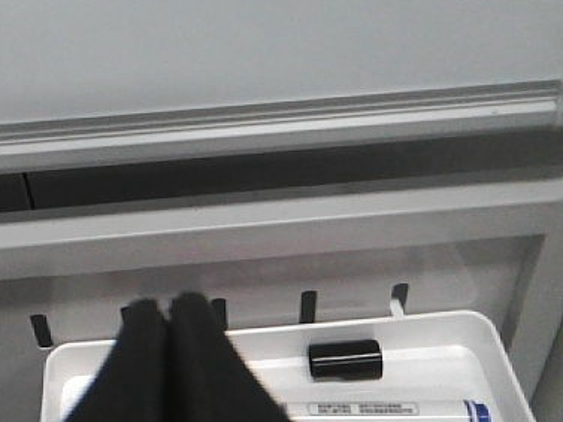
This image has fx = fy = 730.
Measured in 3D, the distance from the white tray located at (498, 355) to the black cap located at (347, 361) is 2.9 inches.
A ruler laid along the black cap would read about 1.5 inches.
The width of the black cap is 0.8 inches.
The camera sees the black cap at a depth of 14.3 inches.
